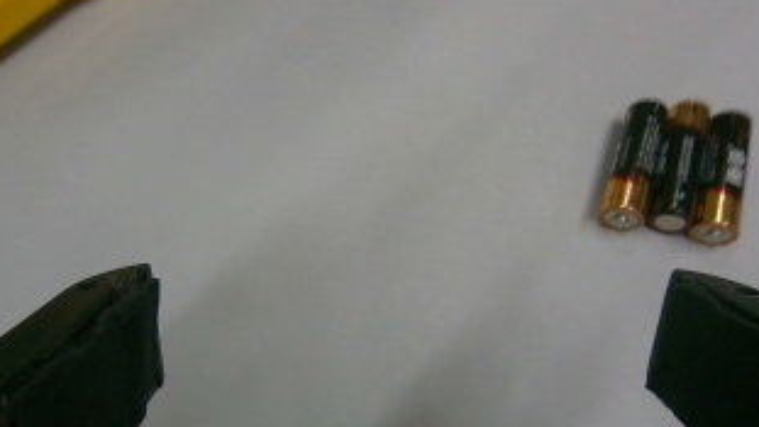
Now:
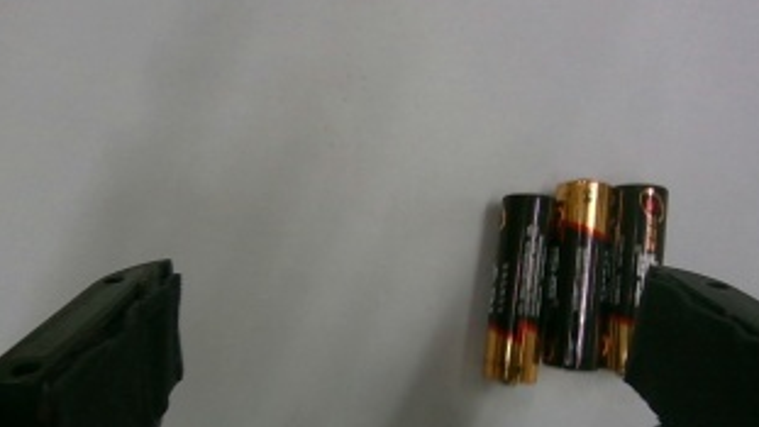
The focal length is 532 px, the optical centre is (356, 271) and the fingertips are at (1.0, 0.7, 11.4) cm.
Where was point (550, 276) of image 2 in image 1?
[661, 155]
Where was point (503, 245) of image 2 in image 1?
[628, 129]
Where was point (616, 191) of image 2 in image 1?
[713, 116]
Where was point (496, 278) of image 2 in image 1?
[620, 149]
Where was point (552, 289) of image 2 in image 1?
[662, 163]
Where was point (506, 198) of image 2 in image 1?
[632, 106]
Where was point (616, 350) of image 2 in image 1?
[710, 213]
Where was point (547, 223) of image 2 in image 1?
[663, 120]
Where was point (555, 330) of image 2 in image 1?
[663, 186]
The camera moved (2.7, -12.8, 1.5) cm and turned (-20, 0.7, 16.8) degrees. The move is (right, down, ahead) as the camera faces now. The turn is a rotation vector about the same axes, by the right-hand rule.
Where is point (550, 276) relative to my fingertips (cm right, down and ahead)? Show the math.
Same point in image 1: (661, 155)
Lens distortion: small
Without the rotation = (661, 155) rotated by (20, -0.7, -16.8) degrees = (624, -167)
Disparity in y = -167 - 276 = -443 px
Pixels from centre = -167 - 271 = -438 px
Depth = (focal length · move down - pixels from centre · move ahead) / disparity = (532 · (-12.8) - (-438) · 1.5) / (-443) = (-6809.6 - (-657)) / (-443) = -6152.6 / (-443) = 13.9 cm
Right of the camera = (x - centre x) · depth / focal length = (550 - 356) · 13.9 / 532 = 5.1 cm
Down from the camera = (y - centre y) · depth / focal length = (276 - 271) · 13.9 / 532 = 0.1 cm
Offset = (right, down, depth) - fingertips = (5.1, 0.1, 13.9) - (1.0, 0.7, 11.4) = (4.1, -0.6, 2.5) cm
Between the fingers? no
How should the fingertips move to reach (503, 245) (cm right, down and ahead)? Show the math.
Same point in image 1: (628, 129)
Lens distortion: small
Without the rotation = (628, 129) rotated by (20, -0.7, -16.8) degrees = (582, -191)
Disparity in y = -191 - 245 = -436 px
Pixels from centre = -191 - 271 = -462 px
Depth = (focal length · move down - pixels from centre · move ahead) / disparity = (532 · (-12.8) - (-462) · 1.5) / (-436) = (-6809.6 - (-693)) / (-436) = -6116.6 / (-436) = 14.0 cm
Right of the camera = (x - centre x) · depth / focal length = (503 - 356) · 14.0 / 532 = 3.9 cm
Down from the camera = (y - centre y) · depth / focal length = (245 - 271) · 14.0 / 532 = -0.7 cm
Offset = (right, down, depth) - fingertips = (3.9, -0.7, 14.0) - (1.0, 0.7, 11.4) = (2.9, -1.4, 2.6) cm
Between the fingers? no
